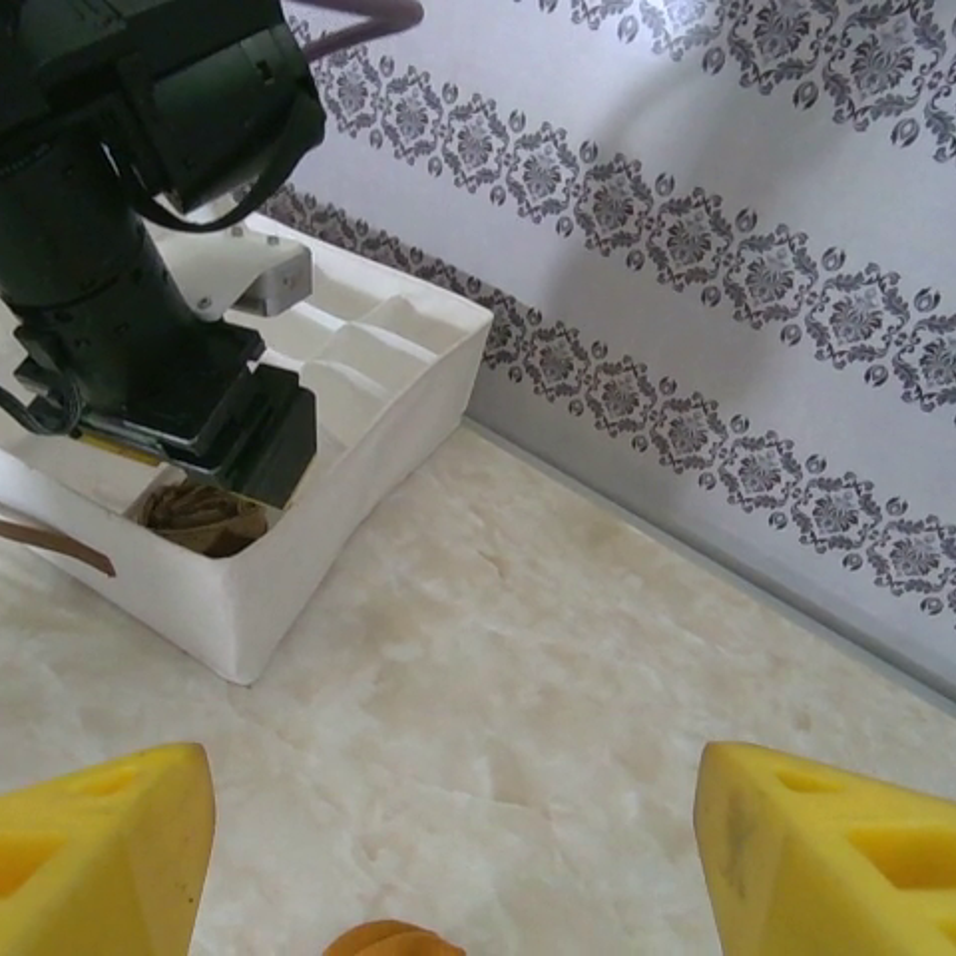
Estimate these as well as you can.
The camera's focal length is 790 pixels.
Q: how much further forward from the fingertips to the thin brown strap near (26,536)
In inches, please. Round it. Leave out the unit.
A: 12
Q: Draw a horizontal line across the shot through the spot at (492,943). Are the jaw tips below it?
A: no
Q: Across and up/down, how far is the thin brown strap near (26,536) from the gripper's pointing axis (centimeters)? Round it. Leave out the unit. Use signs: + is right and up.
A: [-23, -14]
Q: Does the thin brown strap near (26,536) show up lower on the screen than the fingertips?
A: no
